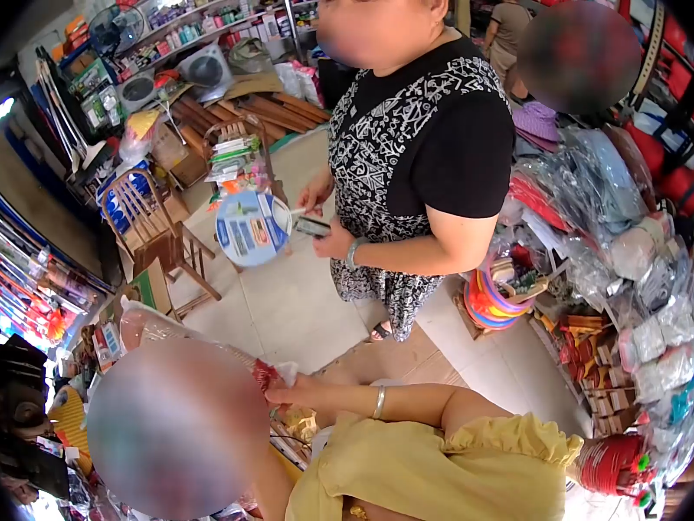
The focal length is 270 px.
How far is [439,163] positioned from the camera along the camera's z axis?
0.325 meters

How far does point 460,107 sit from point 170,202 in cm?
216.1

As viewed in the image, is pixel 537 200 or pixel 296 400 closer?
pixel 296 400

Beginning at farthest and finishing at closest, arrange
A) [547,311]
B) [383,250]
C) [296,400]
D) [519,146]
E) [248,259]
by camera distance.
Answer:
[547,311] > [519,146] > [248,259] > [383,250] > [296,400]

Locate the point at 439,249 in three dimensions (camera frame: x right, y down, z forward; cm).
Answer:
(16.0, -2.0, 44.4)

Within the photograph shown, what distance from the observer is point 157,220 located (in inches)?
54.54

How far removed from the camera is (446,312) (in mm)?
1398

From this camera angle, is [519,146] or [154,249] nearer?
[519,146]

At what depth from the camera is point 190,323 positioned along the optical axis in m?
1.467

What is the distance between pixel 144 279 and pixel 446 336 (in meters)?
1.473

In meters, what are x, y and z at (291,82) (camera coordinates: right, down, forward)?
(-0.537, -1.718, 2.126)

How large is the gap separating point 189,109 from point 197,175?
726 millimetres

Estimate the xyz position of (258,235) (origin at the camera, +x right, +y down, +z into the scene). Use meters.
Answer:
(-0.224, -0.065, 0.649)

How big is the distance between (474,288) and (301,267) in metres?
0.988

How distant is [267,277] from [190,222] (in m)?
0.911

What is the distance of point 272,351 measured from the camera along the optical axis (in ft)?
4.662

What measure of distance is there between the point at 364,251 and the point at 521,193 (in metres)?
0.775

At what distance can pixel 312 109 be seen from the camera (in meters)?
2.245

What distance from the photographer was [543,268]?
1007mm

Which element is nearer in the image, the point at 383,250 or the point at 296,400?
the point at 296,400

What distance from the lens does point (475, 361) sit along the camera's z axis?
4.205ft

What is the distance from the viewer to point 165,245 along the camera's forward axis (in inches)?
50.97

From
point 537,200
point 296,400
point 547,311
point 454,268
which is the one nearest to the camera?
point 296,400
